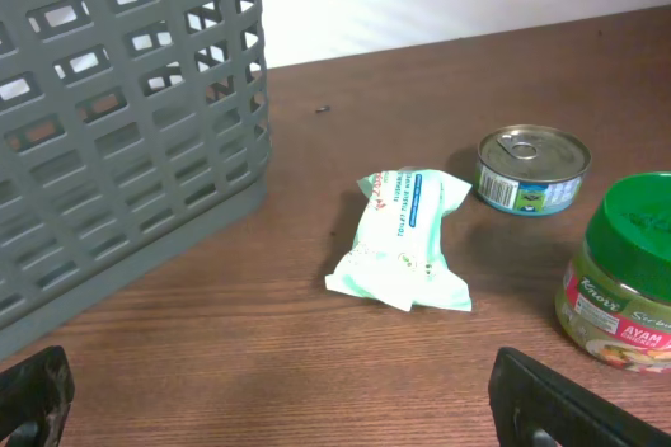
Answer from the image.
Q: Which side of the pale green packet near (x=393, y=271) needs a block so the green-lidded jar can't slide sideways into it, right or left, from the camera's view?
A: Right
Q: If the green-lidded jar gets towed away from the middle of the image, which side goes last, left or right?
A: Left
